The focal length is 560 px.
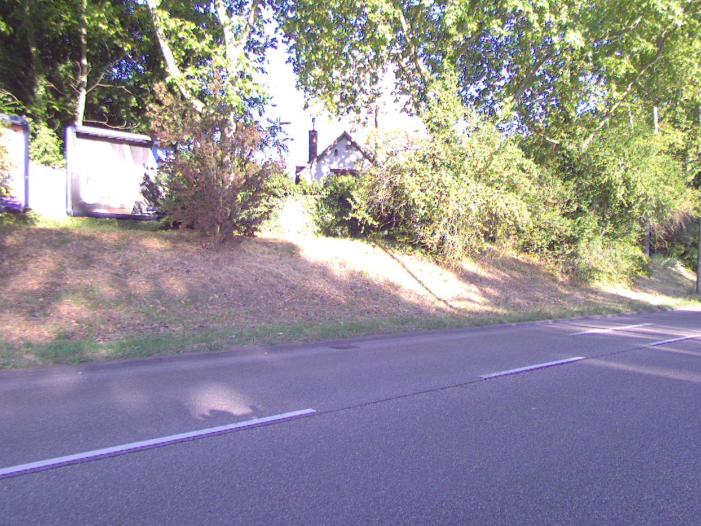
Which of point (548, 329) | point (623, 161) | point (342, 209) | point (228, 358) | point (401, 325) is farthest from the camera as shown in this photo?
point (623, 161)

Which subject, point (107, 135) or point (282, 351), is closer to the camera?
point (282, 351)

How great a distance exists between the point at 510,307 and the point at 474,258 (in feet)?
16.2

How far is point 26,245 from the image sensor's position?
12800 mm

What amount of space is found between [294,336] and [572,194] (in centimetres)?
1997

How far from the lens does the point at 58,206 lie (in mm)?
18205

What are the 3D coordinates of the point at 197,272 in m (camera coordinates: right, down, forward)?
(-3.89, 0.23, 14.07)

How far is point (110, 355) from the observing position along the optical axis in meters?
8.33

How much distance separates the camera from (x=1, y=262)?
11777 millimetres

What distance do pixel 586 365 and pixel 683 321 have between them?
9957mm

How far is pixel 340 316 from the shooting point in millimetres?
13041

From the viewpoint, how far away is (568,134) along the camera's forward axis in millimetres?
28839

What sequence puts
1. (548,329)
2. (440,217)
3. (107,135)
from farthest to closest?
1. (440,217)
2. (107,135)
3. (548,329)

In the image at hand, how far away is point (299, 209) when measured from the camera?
2456 cm

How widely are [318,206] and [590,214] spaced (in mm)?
11750

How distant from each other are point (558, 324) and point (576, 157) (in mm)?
15950

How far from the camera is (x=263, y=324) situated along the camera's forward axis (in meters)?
11.7

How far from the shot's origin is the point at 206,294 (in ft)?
43.2

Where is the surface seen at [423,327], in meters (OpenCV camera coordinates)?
(1.70, 1.44, 13.11)

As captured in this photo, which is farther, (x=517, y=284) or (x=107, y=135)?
(x=517, y=284)

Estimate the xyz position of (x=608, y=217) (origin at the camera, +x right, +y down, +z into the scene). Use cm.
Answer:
(1229, -210, 2709)

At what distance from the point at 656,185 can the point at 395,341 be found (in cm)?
1867

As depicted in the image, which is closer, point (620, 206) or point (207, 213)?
point (207, 213)
